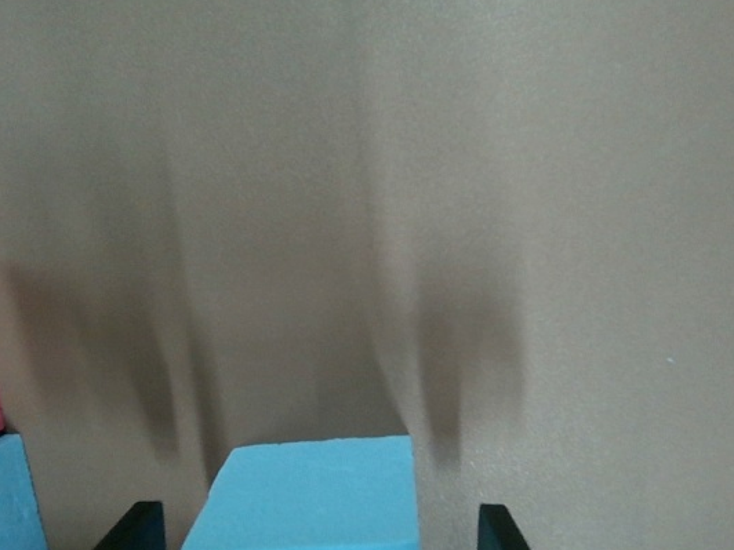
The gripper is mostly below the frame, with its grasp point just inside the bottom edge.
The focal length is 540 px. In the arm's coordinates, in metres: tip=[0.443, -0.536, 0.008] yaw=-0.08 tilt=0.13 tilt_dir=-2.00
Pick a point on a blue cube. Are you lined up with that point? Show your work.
Blue cube: pixel (302, 547)
Spot straight below the gripper: (321, 534)
Gap right in the picture ≈ 0.001 m
Gap up in the picture ≈ 0.024 m, after correcting for the viewing angle (in raw pixels, the point is below the landing spot)
Picture right, in the arm's axes = (cos(yaw), sin(yaw)) = (cos(-0.08), sin(-0.08)) = (0.997, -0.080)
Picture up, in the arm's axes = (-sin(yaw), cos(yaw)) = (0.080, 0.997)
Move = gap right × picture right + gap up × picture up = 0.001 × (0.997, -0.080) + 0.024 × (0.080, 0.997) = (0.003, 0.024) m
New position = tip + move = (0.443, -0.536) + (0.003, 0.024) = (0.446, -0.512) m
Distance to move = √(0.003² + 0.024²) = 0.024 m
Lined up (within 0.02 m)? 0.024 ≥ 0.02, so no
